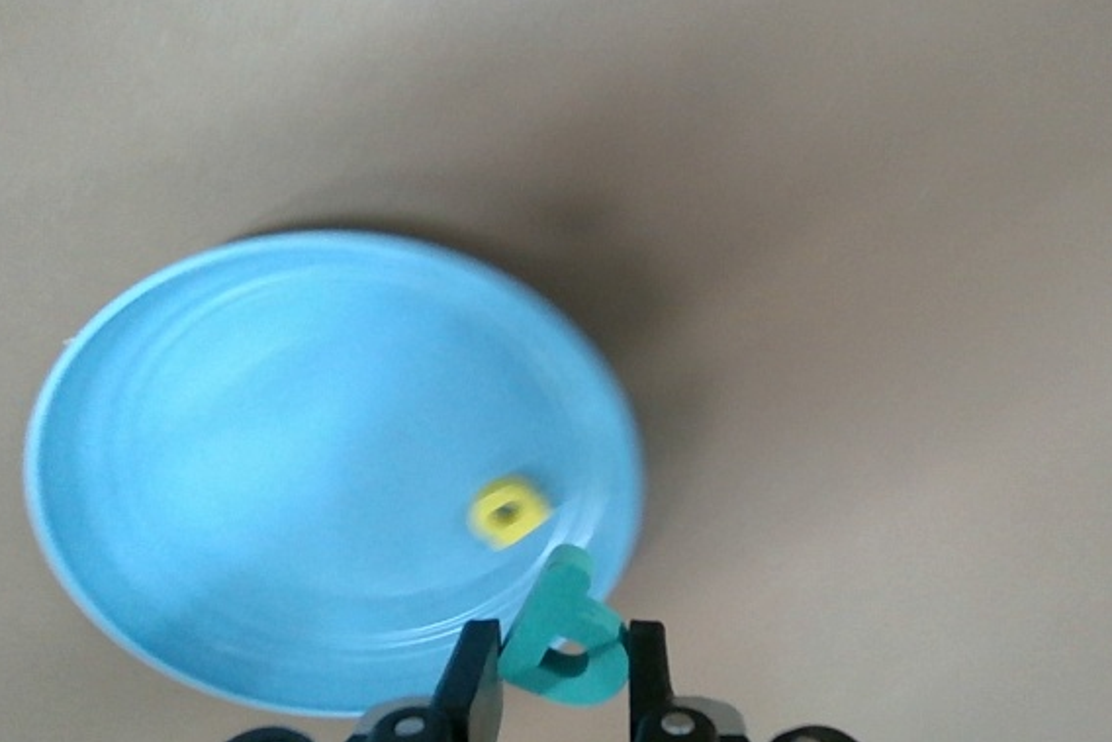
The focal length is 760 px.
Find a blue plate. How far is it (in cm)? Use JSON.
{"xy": [271, 435], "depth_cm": 26.2}
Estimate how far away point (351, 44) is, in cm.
21.9
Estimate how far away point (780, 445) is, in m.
0.307
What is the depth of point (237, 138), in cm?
22.5
